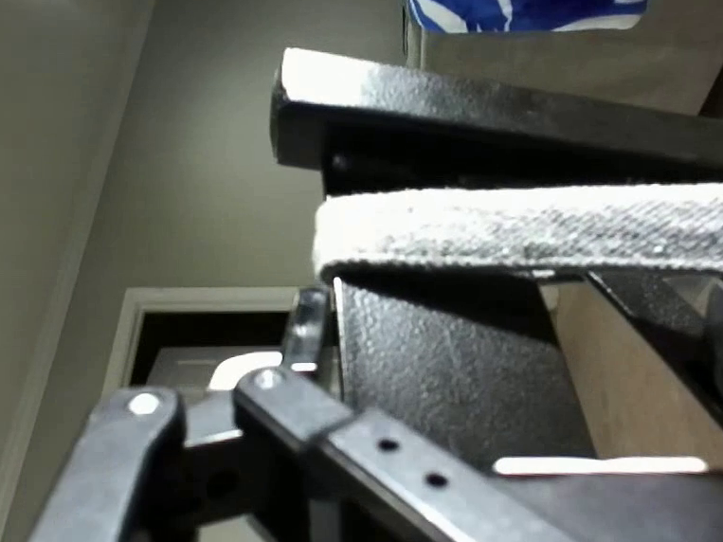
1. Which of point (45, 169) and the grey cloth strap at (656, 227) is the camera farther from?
point (45, 169)
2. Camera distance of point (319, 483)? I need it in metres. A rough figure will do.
0.10 m
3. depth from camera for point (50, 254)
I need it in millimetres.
3369 mm
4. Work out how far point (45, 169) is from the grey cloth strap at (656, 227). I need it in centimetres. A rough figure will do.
354 cm
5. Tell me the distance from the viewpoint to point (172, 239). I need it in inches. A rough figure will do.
142 in
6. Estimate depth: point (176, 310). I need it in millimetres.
3411 mm
